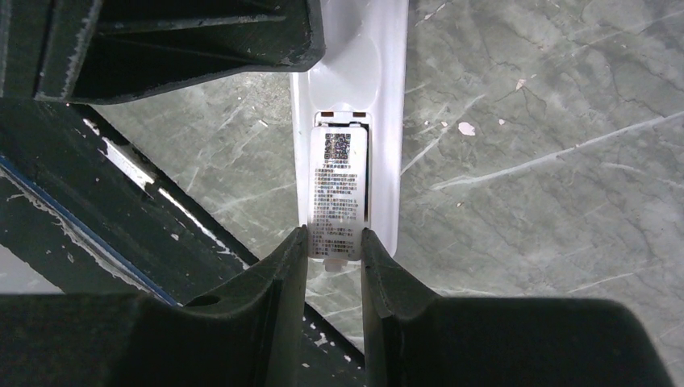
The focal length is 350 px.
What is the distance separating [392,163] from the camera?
0.499 feet

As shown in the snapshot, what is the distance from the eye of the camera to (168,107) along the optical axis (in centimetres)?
17.8

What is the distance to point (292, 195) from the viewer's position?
0.187 metres

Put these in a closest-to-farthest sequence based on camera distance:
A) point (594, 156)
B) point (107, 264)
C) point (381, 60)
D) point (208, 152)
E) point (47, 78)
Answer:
point (47, 78) < point (381, 60) < point (594, 156) < point (208, 152) < point (107, 264)

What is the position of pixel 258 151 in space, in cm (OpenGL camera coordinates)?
(-4.6, 2.1, -18.0)

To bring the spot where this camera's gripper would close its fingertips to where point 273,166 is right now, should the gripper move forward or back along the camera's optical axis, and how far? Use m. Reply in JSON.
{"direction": "forward", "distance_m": 0.033}

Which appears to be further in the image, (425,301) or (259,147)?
(259,147)

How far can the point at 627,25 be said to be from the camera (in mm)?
137

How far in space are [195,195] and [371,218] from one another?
106 millimetres

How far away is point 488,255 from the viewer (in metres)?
0.183

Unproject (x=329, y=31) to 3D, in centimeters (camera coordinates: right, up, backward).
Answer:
(-0.7, 6.1, -13.4)

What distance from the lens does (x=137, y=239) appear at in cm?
21.2

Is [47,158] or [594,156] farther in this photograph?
[47,158]

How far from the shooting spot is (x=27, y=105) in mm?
188

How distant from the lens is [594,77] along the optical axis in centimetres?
14.6

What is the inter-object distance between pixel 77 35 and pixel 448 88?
5.32 inches

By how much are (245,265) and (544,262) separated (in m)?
0.166

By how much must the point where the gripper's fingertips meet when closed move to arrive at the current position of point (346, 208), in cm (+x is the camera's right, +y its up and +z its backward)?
(0.5, 1.2, 0.6)

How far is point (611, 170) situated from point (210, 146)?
0.639 feet

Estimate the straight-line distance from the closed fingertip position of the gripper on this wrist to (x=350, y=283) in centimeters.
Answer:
6.4

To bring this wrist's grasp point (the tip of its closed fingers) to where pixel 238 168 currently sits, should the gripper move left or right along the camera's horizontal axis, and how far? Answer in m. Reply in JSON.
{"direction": "left", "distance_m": 0.053}

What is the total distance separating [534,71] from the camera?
148mm

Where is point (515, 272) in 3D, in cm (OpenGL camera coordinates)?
(8.8, -4.3, -18.5)

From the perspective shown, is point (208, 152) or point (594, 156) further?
point (208, 152)

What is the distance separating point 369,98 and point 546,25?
0.079 meters

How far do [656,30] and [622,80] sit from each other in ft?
0.066

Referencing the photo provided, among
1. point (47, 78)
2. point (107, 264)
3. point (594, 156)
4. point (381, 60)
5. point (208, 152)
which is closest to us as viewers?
point (47, 78)
